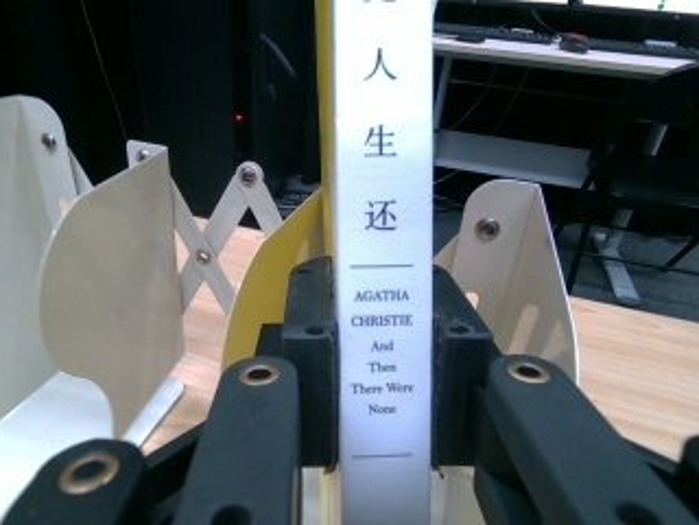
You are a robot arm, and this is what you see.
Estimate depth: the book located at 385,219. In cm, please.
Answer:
7.1 centimetres
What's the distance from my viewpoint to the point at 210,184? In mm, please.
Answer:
1623 millimetres
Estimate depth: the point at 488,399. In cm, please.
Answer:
7.1 centimetres
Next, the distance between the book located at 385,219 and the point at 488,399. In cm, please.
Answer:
3.1 centimetres
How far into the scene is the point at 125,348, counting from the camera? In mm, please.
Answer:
248 millimetres
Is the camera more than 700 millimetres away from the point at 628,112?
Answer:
Yes
